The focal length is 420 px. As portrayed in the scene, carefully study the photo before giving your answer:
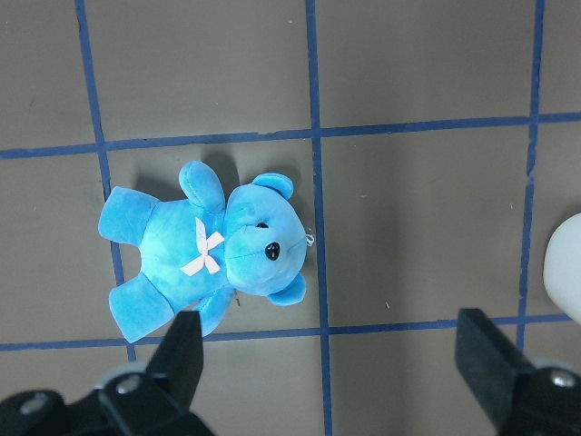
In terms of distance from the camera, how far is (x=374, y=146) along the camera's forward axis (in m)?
0.46

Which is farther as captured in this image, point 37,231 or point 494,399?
point 37,231

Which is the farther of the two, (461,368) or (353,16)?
(353,16)

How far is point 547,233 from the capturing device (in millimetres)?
479

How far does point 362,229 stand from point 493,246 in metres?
0.15

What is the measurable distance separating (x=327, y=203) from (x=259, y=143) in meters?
0.10

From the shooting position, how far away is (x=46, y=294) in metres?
0.48

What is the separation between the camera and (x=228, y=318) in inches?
19.22

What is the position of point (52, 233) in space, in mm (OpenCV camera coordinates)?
(-274, 19, 475)

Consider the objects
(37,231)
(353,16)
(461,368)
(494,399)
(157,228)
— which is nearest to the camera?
(494,399)

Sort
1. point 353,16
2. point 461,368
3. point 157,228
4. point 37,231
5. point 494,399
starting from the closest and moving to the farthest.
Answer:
point 494,399, point 461,368, point 157,228, point 353,16, point 37,231

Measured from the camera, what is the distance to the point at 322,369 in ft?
1.64

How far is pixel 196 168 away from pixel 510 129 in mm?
341

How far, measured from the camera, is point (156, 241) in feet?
1.36

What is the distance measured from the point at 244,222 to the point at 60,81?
0.848 ft

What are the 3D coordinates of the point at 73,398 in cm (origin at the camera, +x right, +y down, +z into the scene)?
(-26.7, 21.8, 50.4)

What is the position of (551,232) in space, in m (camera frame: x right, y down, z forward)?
(0.294, 0.017, 0.479)

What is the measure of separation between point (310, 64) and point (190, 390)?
0.39m

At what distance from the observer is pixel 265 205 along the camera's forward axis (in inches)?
16.23

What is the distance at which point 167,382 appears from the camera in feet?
0.36

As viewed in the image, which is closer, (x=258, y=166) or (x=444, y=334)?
(x=258, y=166)

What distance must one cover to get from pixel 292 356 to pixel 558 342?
31.5 centimetres

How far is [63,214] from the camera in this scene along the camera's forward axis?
47.2 centimetres
